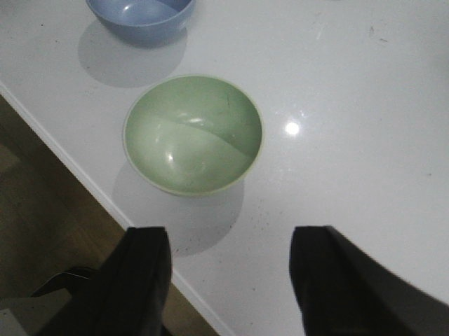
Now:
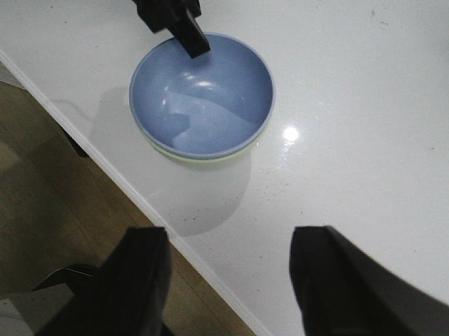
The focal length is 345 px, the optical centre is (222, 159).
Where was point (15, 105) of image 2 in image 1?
hidden
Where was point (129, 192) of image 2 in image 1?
[121, 227]
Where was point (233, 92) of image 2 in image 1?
[226, 123]
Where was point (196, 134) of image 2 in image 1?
[189, 167]
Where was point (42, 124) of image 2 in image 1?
hidden
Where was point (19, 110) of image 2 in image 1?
hidden
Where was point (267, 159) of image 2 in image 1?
[261, 190]
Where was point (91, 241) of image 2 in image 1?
[91, 243]
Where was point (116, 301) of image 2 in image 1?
on the gripper
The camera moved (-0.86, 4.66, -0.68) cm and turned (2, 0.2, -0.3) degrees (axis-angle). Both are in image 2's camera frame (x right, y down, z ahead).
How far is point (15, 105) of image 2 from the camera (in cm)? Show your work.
Match in image 1: hidden, so can't triangulate
Depth by eye ≈ 138.9 cm
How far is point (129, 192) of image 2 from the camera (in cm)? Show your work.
Match in image 1: (121, 227)
Lens distortion: small
With the camera's turn undone = (121, 227) rotated by (-2, -0.2, 0.3) degrees = (119, 239)
Parallax in y = 239 − 192 = 47 px
Pixels from centre = 239 − 159 = 80 px
Depth = (focal length × move down − pixels from centre × move ahead) / parallax = (345 × 4.66 − 80 × (-0.68)) / 47 = (1607.7 − (-54.4)) / 47 = 1662.1 / 47 = 35.4 cm
